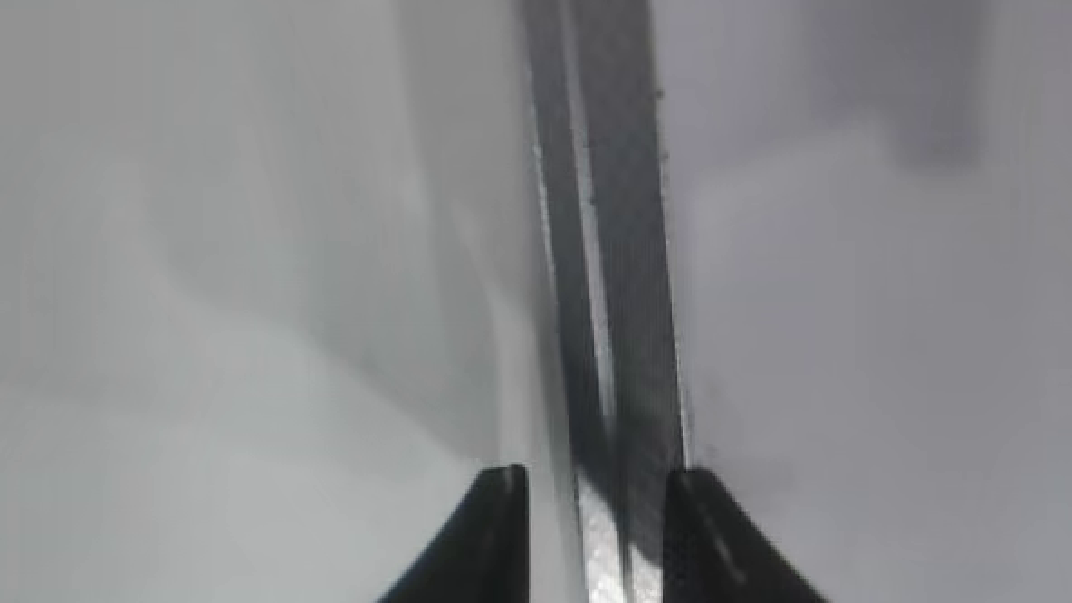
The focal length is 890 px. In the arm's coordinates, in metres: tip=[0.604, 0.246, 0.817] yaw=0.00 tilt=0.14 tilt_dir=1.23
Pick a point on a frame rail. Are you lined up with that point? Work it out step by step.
Frame rail: pixel (609, 256)
Going straight down, the gripper lands at: (594, 514)
Gap right in the picture ~ 0.002 m
Gap up in the picture ~ 0.039 m
Picture right, in the arm's axes = (cos(yaw), sin(yaw)) = (cos(0.00), sin(0.00)) = (1.000, 0.000)
Picture up, in the arm's axes = (-sin(yaw), cos(yaw)) = (0.000, 1.000)
Move = gap right * picture right + gap up * picture up = 0.002 * (1.000, 0.000) + 0.039 * (0.000, 1.000) = (0.002, 0.039) m
Target = tip + move = (0.604, 0.246) + (0.002, 0.039) = (0.606, 0.285) m
Length of the move = sqrt(0.002**2 + 0.039**2) = 0.039 m
Lined up (within 0.02 m)? 0.039 >= 0.02, so no
